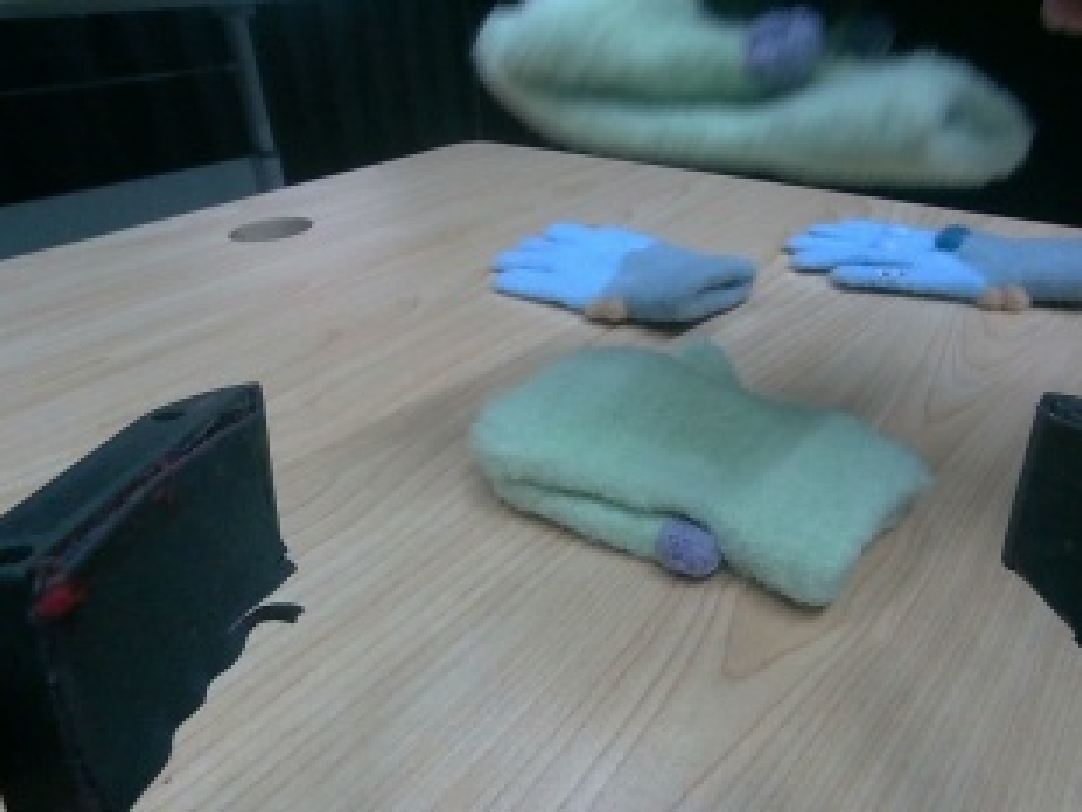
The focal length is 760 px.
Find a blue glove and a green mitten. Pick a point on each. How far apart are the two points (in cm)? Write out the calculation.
Blue glove: pixel (604, 271), depth ≈ 34.7 cm
Green mitten: pixel (628, 449), depth ≈ 20.2 cm
Gap in the image plane ≈ 7.0 cm
Depth gap = 34.7 - 20.2 = 14.5 cm
Distance = √(gap in the image plane² + depth gap²) = √(7.0² + 14.5²) = 16.1 cm
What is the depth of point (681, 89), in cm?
15.9
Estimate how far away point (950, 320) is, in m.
0.313
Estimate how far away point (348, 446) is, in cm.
24.7
